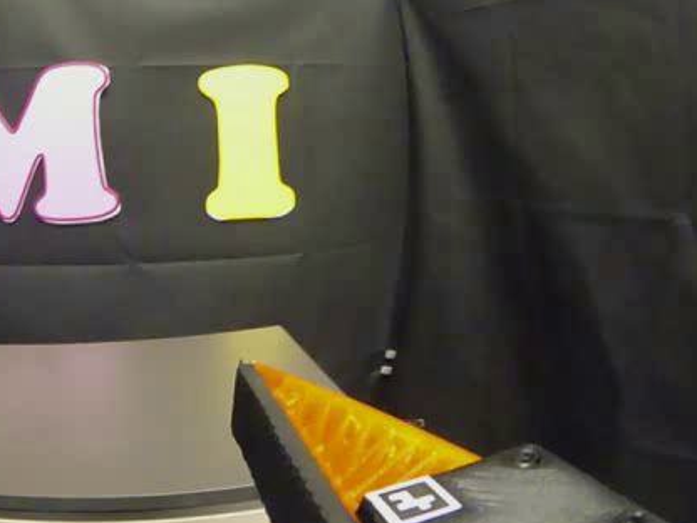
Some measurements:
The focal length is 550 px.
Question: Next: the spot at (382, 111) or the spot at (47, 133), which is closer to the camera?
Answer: spot at (47, 133)

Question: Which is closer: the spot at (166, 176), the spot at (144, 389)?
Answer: spot at (144, 389)

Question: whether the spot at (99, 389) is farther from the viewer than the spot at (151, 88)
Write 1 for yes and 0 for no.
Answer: 0

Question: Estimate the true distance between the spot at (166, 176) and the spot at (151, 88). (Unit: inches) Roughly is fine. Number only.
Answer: 7

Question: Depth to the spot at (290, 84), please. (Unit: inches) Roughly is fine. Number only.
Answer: 36

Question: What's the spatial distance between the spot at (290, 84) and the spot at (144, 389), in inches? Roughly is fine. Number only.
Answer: 27

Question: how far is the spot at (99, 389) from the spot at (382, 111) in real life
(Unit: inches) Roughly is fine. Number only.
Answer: 31

